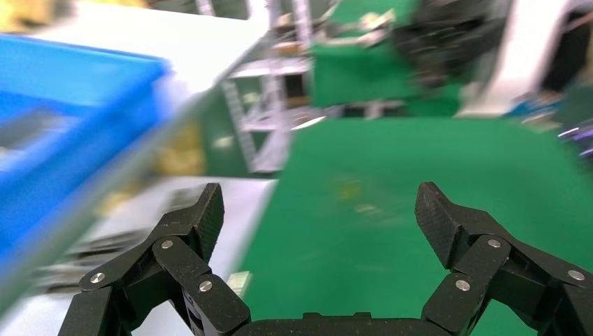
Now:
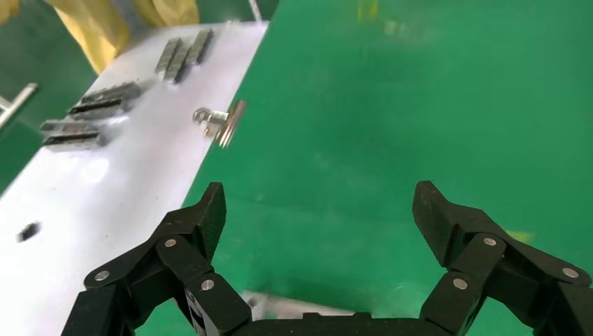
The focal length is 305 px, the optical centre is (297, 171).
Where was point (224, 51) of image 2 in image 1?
[237, 207]
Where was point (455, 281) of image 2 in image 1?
on the gripper
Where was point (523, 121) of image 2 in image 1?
[497, 313]
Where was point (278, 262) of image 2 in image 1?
out of view
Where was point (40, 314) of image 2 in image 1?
out of view
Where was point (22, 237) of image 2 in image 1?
out of view
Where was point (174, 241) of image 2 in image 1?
on the gripper
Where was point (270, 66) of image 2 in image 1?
[282, 241]
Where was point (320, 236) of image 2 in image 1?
out of view
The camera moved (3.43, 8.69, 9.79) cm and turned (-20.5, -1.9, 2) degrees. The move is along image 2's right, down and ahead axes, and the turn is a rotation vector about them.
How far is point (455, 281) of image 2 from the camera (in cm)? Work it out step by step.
Same point in image 1: it moves with the camera, so can't triangulate
Depth ~ 8.6 cm
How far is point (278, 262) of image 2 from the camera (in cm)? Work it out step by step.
Same point in image 1: out of view, so can't triangulate
Depth ~ 28.1 cm
